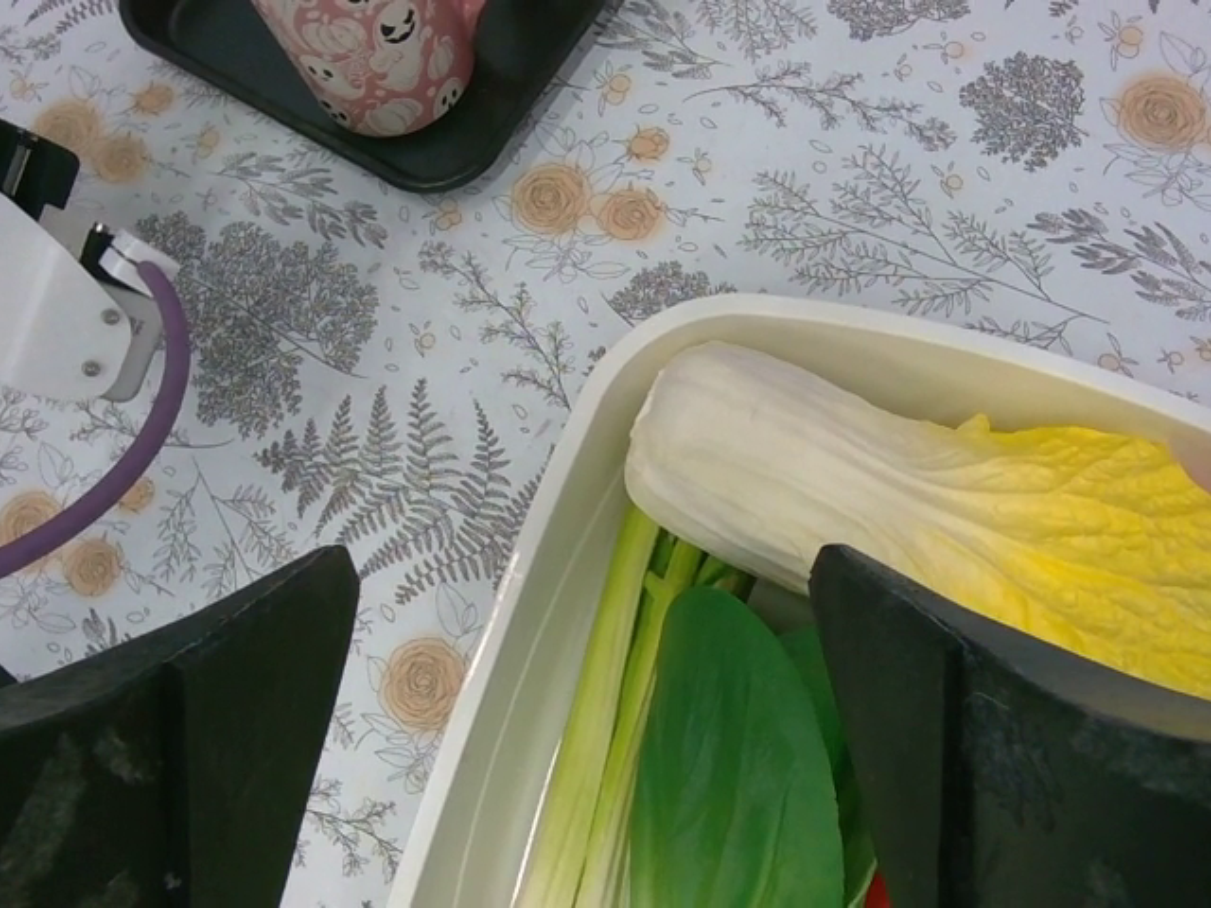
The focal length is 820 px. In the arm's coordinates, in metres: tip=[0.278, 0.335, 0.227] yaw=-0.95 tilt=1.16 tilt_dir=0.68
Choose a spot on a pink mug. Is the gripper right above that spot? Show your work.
Pink mug: at (381, 52)
Where the gripper would land: (650, 635)
Error right in the picture ≈ -0.108 m
Error up in the picture ≈ 0.249 m
Picture right, in the arm's axes = (cos(yaw), sin(yaw)) = (cos(-0.95), sin(-0.95)) = (0.582, -0.813)
Picture up, in the arm's axes = (-sin(yaw), cos(yaw)) = (0.813, 0.582)
Move = error right · picture right + error up · picture up = -0.108 · (0.582, -0.813) + 0.249 · (0.813, 0.582) = (0.140, 0.233) m
Target = tip + move = (0.278, 0.335) + (0.140, 0.233) = (0.418, 0.568) m
Length of the move = √(0.140² + 0.233²) = 0.272 m
Lined up (within 0.02 m)? 0.272 ≥ 0.02, so no
